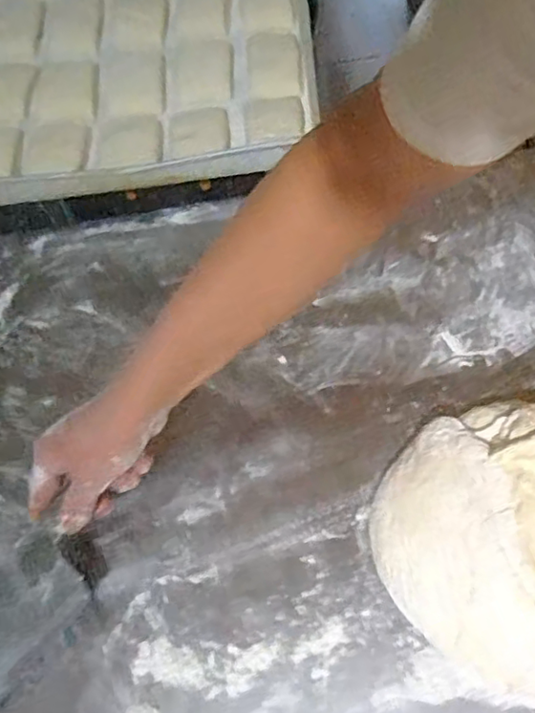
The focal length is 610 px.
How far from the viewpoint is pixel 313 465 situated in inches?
22.06

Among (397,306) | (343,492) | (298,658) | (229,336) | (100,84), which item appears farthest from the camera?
(100,84)

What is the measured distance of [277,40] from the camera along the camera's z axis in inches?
28.79

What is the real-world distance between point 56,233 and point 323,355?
348 mm

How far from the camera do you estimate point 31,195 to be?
678mm

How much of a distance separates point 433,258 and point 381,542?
0.976ft

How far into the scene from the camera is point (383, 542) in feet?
1.608

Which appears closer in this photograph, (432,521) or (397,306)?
(432,521)

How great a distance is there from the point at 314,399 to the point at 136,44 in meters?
0.513

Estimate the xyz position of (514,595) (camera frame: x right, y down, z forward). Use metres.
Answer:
(0.178, 0.167, 0.430)

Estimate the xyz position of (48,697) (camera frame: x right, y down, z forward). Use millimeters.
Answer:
(-167, 264, 516)

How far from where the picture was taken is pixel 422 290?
61.4 centimetres

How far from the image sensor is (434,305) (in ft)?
1.988

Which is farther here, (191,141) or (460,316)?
(191,141)

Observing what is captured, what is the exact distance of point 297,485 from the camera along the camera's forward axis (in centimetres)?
55.6

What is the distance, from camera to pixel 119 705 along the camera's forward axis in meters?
0.505

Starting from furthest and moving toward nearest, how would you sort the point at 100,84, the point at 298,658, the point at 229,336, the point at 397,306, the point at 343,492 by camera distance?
1. the point at 100,84
2. the point at 397,306
3. the point at 343,492
4. the point at 298,658
5. the point at 229,336

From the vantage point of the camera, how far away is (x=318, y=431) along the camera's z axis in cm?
57.4

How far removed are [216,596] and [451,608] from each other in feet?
0.622

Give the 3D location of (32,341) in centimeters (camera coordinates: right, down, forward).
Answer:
(-23.8, -2.0, 65.5)

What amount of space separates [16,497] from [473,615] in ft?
1.332

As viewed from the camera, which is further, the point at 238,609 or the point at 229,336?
the point at 238,609

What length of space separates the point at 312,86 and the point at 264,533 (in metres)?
0.461
